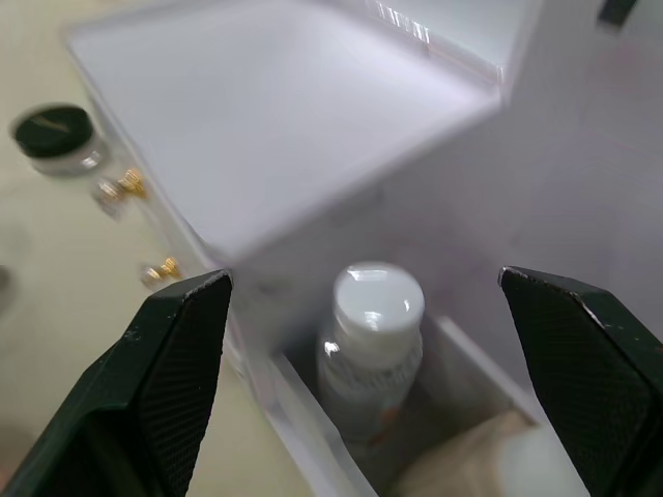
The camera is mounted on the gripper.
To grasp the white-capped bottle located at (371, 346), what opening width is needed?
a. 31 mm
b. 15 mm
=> a
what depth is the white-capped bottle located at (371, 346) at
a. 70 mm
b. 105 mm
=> b
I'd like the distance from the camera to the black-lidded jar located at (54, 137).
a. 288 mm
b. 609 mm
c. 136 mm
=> a
